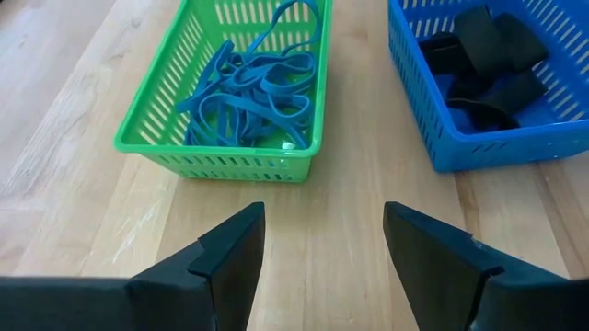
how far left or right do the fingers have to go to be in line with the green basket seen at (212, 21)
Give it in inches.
left 3.1 inches

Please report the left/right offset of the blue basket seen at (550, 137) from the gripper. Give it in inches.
right 4.6 inches

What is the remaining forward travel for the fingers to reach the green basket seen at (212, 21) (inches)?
6.8 inches

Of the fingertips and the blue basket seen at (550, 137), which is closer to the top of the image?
the blue basket seen at (550, 137)

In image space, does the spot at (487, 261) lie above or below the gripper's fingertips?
below

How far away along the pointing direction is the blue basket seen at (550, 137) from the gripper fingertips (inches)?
1.8 inches

